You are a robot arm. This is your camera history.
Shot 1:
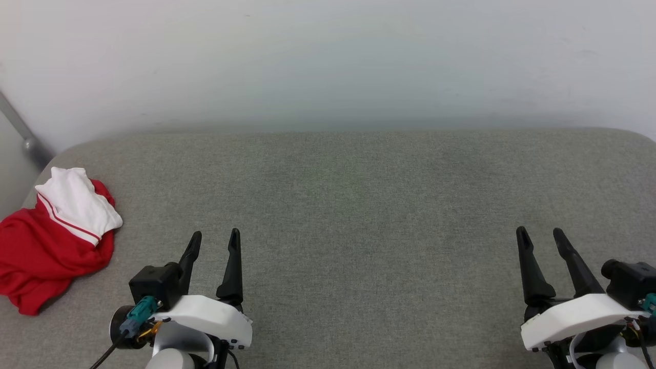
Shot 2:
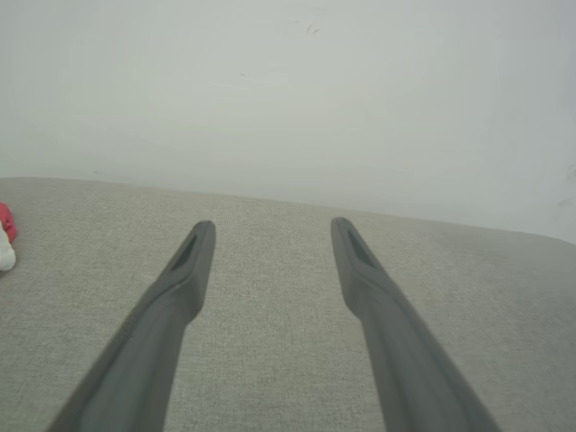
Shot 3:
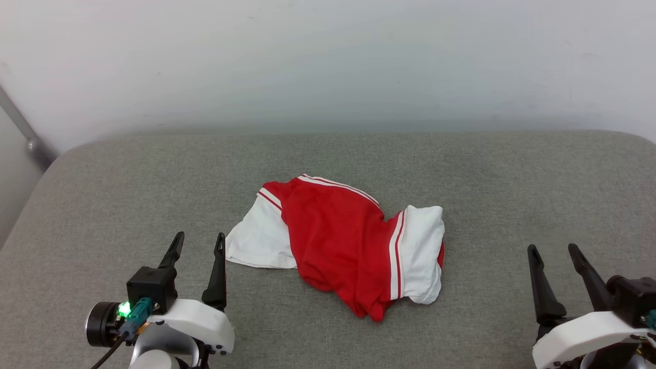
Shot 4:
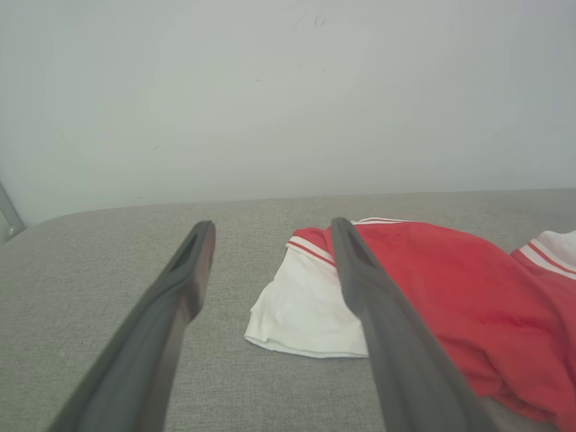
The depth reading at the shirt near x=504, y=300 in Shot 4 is 21.4 cm.
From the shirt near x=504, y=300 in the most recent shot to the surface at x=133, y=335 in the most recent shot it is 24.8 cm.
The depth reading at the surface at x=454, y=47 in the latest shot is 51.7 cm.
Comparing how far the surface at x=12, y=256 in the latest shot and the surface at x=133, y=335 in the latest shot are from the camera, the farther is the surface at x=12, y=256 in the latest shot.
